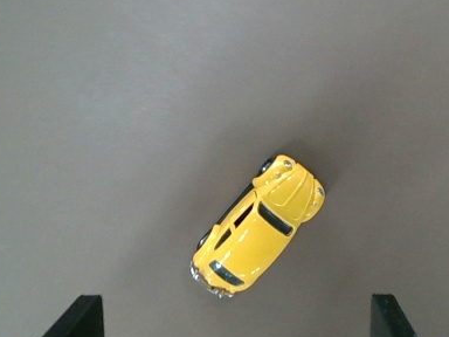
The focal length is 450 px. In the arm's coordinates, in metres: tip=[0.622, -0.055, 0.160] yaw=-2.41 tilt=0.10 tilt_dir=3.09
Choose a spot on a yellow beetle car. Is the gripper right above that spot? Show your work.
Yellow beetle car: at (257, 225)
Going straight down, the gripper lands at: (236, 183)
Error right in the image ≈ 0.013 m
Error up in the image ≈ -0.018 m
Image right, in the arm's axes = (cos(yaw), sin(yaw)) = (cos(-2.41), sin(-2.41)) = (-0.744, -0.668)
Image up, in the arm's axes = (-sin(yaw), cos(yaw)) = (0.668, -0.744)
Move = error right × image right + error up × image up = 0.013 × (-0.744, -0.668) + (-0.018) × (0.668, -0.744) = (-0.022, 0.005) m
Goal = tip + move = (0.622, -0.055) + (-0.022, 0.005) = (0.600, -0.050) m
Length of the move = √((-0.022)² + 0.005²) = 0.023 m
Lined up (within 0.02 m)? 0.023 ≥ 0.02, so no
